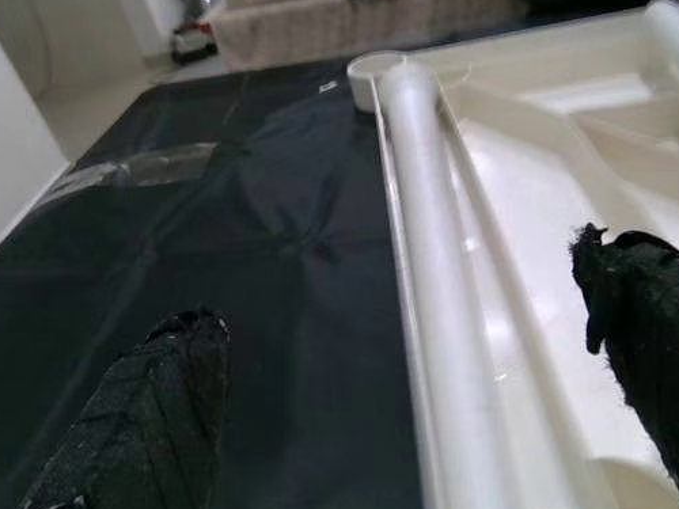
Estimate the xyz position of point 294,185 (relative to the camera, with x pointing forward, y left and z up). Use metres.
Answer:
(0.406, 0.033, 0.051)

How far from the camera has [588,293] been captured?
0.10m

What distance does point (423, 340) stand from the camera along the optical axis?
23.3 centimetres

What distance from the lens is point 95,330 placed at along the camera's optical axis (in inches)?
12.59

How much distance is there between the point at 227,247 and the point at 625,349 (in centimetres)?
29.7

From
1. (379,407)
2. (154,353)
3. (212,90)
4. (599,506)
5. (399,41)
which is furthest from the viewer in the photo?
(399,41)

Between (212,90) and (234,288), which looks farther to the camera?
(212,90)

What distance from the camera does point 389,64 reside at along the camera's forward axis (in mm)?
473

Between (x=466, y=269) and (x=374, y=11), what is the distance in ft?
2.34

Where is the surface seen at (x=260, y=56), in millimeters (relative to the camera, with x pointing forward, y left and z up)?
(915, 132, 332)

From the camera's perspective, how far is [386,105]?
0.40 meters

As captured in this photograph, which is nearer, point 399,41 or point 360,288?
point 360,288

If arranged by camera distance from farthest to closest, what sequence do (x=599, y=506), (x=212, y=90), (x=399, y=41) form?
1. (x=399, y=41)
2. (x=212, y=90)
3. (x=599, y=506)

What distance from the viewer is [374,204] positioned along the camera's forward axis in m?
0.37

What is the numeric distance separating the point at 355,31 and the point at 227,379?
87.1 centimetres

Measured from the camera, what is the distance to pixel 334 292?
12.10 inches

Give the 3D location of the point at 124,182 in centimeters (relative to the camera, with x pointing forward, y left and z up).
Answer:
(46.0, 17.8, 6.0)

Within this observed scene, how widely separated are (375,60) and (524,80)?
0.13 metres

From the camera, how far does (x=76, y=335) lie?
0.32 m

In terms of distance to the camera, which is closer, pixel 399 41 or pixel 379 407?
pixel 379 407

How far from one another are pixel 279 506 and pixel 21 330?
0.688 feet

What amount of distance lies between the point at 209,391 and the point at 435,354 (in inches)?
5.73

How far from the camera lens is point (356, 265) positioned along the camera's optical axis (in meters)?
0.32
